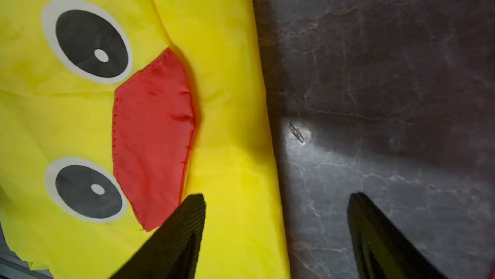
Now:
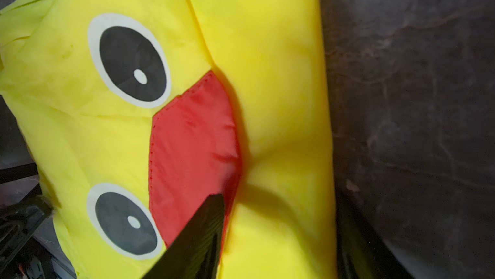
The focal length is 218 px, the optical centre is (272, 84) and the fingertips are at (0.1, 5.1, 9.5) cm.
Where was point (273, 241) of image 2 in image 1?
[226, 177]
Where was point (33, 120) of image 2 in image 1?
out of view
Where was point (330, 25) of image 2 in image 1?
[277, 10]
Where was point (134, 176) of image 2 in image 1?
[97, 147]
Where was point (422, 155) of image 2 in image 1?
[338, 102]
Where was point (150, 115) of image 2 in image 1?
[112, 90]
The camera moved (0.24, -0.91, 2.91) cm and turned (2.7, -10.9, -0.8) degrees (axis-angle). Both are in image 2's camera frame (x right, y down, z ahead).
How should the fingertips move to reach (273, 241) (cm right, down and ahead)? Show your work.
In image 1: (226, 177)
Lens distortion: small
Corrected for the turn = (226, 177) rotated by (-2.7, 10.9, 0.8) degrees = (266, 187)
Parallax in y = 187 - 241 = -54 px
Pixels from centre = 187 - 84 = 103 px
Depth = (focal length · move down - pixels from centre · move ahead) / parallax = (218 · (-0.91) - 103 · 2.91) / (-54) = (-198.38 - 299.73) / (-54) = -498.11 / (-54) = 9.2 cm
Right of the camera ≈ 0.0 cm
Down from the camera ≈ 6.2 cm
Offset = (right, down, depth) - fingertips = (0.0, 6.2, 9.2) - (0.1, 5.1, 9.5) = (-0.1, 1.1, -0.3) cm
Between the fingers? yes
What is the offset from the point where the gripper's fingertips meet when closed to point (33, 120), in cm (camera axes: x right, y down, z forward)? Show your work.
In image 1: out of view, so can't triangulate
Depth ≈ 17.0 cm
Right of the camera ≈ -18.8 cm
Down from the camera ≈ 2.7 cm
Offset = (right, down, depth) - fingertips = (-18.8, 2.7, 17.0) - (0.1, 5.1, 9.5) = (-18.9, -2.4, 7.5) cm
Between the fingers? no
